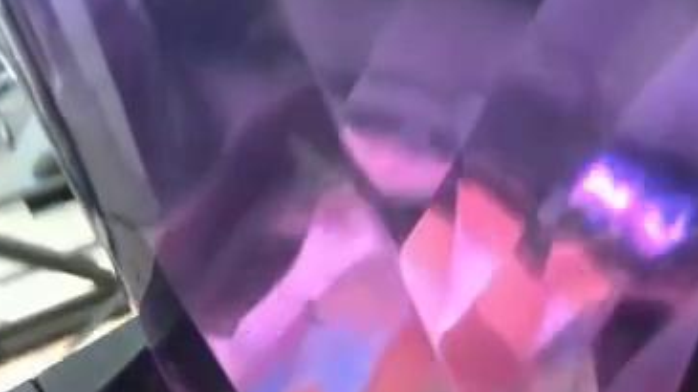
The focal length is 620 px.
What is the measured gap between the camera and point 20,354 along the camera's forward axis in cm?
79.3

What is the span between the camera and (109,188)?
0.068 metres

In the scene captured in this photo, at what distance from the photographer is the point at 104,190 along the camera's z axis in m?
0.068

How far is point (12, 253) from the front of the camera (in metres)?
0.742

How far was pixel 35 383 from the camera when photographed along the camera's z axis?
0.073m

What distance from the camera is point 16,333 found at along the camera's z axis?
0.820 m

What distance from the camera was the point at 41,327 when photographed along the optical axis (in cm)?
81.8
